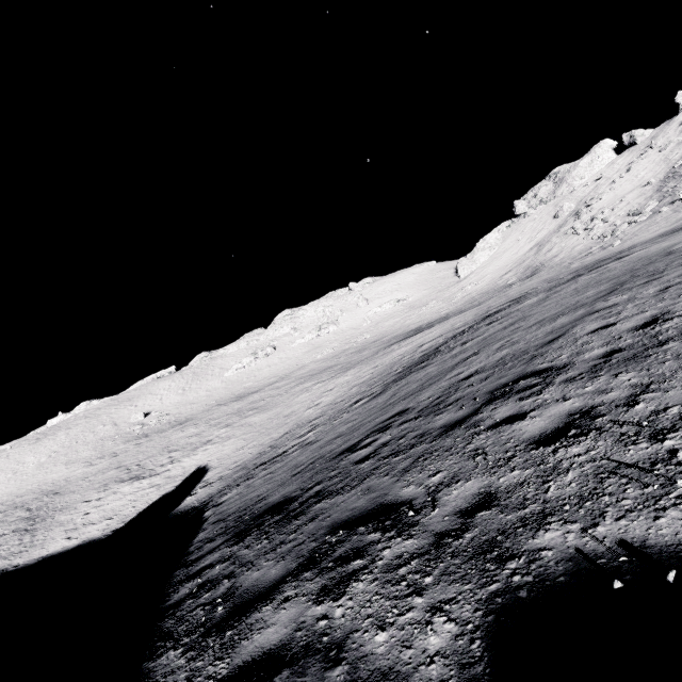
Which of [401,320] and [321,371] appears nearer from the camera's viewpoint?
[321,371]

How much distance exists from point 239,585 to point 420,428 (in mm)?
4196

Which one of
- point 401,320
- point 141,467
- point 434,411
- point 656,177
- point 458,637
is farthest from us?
point 401,320

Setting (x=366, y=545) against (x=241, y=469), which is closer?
(x=366, y=545)

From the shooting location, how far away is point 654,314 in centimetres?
656

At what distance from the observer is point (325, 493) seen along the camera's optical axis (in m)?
6.39

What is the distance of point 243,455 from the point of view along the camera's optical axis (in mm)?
27703

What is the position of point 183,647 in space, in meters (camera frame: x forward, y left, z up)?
(3.60, 1.66, -3.23)

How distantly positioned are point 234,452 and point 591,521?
31125mm

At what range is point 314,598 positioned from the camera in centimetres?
318

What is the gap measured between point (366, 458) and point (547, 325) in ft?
23.9

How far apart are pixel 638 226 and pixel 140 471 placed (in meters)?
59.3

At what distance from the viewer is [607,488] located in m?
2.73

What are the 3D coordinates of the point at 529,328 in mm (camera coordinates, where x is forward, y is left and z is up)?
(11523, -6356, 414)

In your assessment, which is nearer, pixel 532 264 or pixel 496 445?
pixel 496 445

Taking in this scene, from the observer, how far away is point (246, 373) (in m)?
72.1

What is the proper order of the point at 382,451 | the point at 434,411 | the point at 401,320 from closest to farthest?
the point at 382,451, the point at 434,411, the point at 401,320

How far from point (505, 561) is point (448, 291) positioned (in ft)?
227

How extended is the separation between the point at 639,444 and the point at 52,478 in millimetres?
64419

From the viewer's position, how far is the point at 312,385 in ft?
135

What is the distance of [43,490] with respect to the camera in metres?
43.0

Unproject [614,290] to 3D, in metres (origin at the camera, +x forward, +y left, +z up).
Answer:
(10.65, -8.54, 1.58)

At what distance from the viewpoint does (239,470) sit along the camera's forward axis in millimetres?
23484
